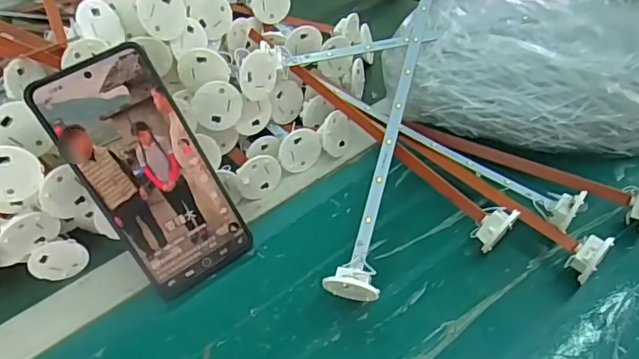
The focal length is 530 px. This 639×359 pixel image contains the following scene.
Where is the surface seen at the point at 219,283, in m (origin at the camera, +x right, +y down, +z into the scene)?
(-0.074, 0.077, 0.393)

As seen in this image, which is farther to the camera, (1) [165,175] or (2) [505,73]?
(2) [505,73]

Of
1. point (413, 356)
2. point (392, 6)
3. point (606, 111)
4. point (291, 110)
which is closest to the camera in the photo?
point (413, 356)

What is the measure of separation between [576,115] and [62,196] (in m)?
0.380

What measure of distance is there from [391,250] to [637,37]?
10.51 inches

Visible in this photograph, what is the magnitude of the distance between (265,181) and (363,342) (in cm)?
15.6

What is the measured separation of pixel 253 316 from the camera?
373 millimetres

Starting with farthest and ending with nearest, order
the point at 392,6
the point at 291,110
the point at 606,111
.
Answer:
1. the point at 392,6
2. the point at 291,110
3. the point at 606,111

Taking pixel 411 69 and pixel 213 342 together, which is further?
pixel 411 69

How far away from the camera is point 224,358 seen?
0.355 m

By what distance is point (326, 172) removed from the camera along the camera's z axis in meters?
0.456

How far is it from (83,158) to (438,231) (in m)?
0.255

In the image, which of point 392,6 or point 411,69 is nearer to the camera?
point 411,69

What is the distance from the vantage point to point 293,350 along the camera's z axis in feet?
1.163

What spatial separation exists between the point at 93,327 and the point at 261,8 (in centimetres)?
32.4

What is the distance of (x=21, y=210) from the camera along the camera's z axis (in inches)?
15.13

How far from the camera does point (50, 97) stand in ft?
1.128

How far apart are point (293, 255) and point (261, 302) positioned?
4.5 cm

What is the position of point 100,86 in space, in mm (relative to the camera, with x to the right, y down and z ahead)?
(-140, -59, 355)

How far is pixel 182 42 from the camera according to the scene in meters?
0.448

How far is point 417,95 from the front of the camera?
446 millimetres

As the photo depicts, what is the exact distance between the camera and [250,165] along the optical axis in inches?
16.60

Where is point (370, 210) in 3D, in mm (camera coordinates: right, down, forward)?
(38, 23, 387)
